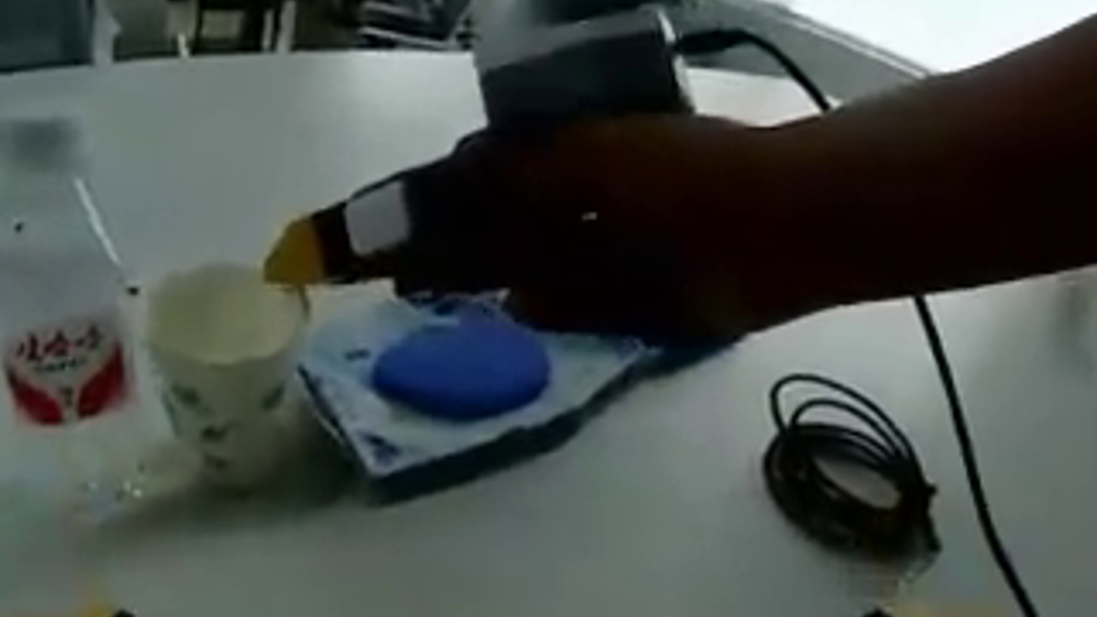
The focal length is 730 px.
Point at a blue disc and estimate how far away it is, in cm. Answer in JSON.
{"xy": [481, 368], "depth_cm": 38.6}
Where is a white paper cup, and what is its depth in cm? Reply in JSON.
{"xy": [221, 334], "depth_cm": 28.9}
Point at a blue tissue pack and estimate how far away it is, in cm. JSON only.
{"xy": [413, 454], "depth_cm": 33.0}
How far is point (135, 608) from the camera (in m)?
0.238
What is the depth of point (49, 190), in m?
0.207
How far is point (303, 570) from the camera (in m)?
0.275
